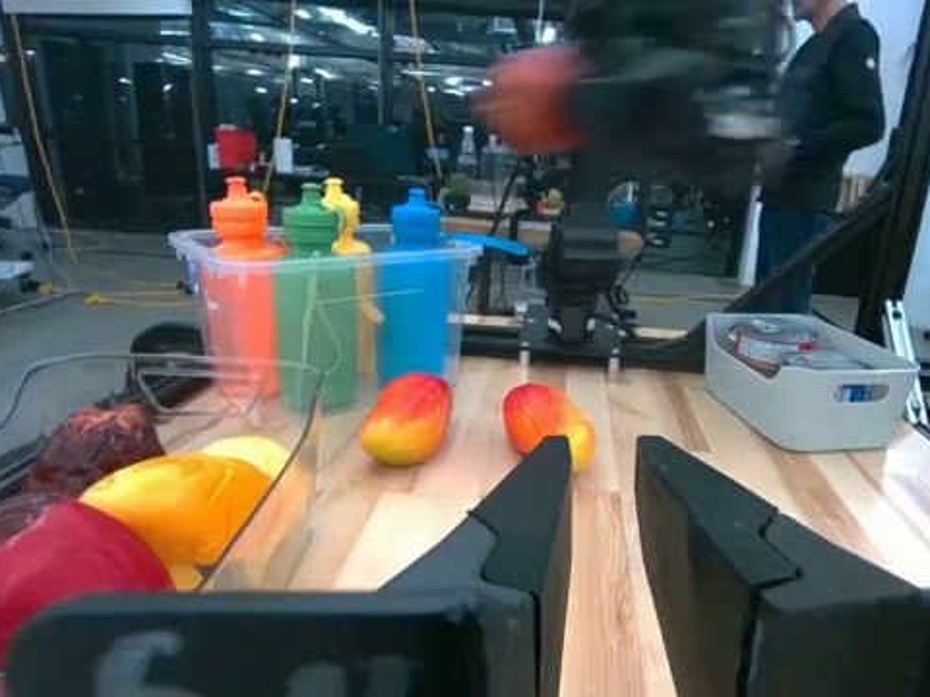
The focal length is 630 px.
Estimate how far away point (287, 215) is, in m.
0.56
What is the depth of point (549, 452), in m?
0.10
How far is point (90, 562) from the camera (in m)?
0.20
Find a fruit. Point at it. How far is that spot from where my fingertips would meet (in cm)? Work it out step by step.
Where the fingertips would meet: at (610, 464), depth ≈ 11.0 cm
Fruit: at (407, 419), depth ≈ 48.7 cm
Ahead = object depth − fingertip depth = 48.7 − 11.0 = 37.7 cm
Right of the fingertips ≈ -12.2 cm
Down from the fingertips ≈ 3.1 cm
Total distance = √(ahead² + right² + down²) = √(37.7² + (-12.2)² + 3.1²) = 39.7 cm
